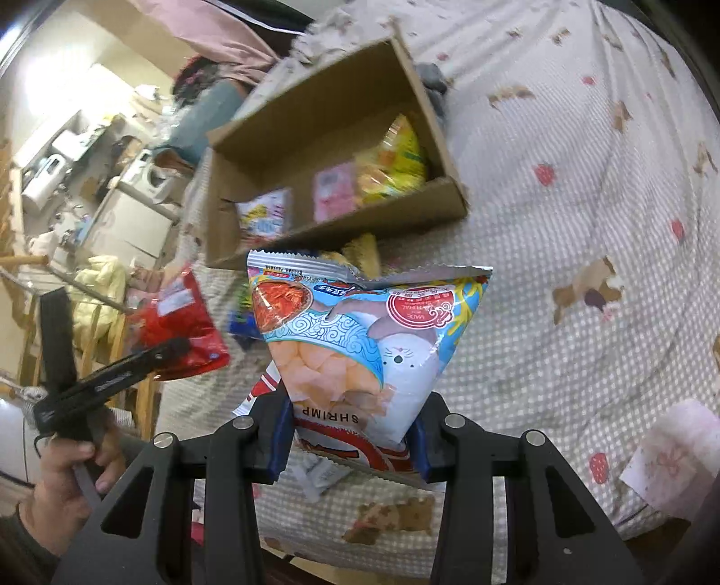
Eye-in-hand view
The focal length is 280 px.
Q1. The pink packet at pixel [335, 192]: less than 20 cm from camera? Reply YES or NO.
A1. NO

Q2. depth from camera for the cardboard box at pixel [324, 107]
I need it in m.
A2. about 0.280 m

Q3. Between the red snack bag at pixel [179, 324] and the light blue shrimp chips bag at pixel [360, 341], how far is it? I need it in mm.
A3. about 217 mm

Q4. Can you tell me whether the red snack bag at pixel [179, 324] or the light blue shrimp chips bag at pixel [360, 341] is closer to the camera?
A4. the light blue shrimp chips bag

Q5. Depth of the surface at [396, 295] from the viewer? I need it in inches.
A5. about 3.7 in

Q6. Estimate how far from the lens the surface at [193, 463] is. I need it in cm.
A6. about 6.0 cm

